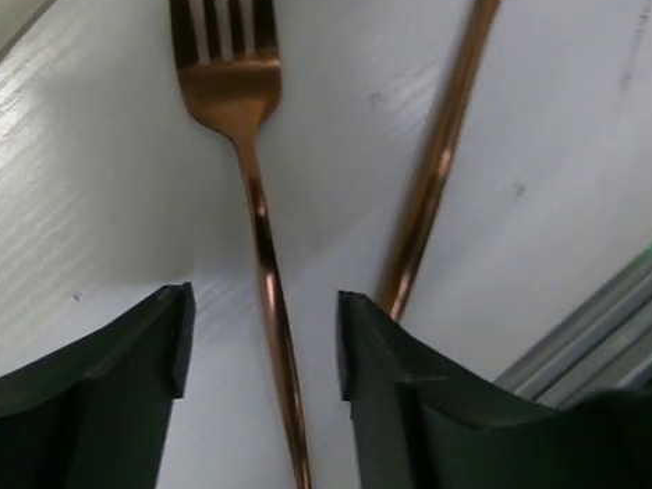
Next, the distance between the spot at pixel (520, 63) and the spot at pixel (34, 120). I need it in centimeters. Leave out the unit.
13.7

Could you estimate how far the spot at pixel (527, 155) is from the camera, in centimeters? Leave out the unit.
18.0

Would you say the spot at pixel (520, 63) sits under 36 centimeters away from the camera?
yes

